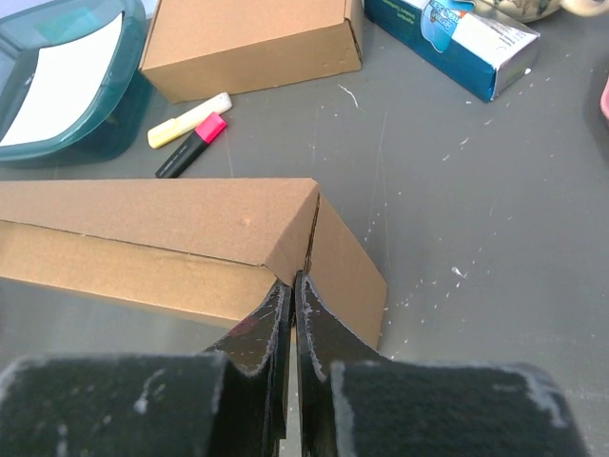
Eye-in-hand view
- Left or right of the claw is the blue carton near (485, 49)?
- Right.
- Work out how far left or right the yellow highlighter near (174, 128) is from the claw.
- Left: 15.6 cm.
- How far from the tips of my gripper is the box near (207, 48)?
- 36.3 cm.
